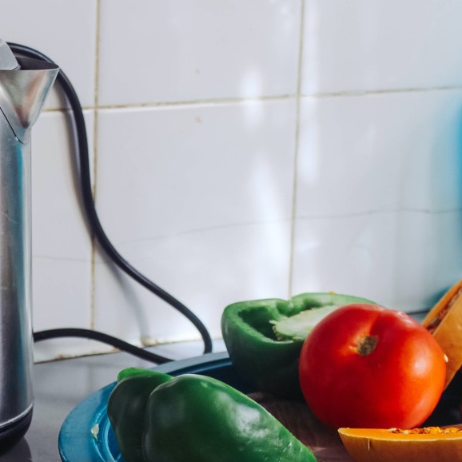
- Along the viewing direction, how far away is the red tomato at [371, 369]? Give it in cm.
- 92.2 centimeters
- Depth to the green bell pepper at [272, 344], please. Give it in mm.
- 980 millimeters
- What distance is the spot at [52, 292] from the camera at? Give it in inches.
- 42.7 inches
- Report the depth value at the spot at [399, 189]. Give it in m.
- 1.189 meters
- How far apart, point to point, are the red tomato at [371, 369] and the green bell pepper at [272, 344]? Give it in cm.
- 7.5 centimeters
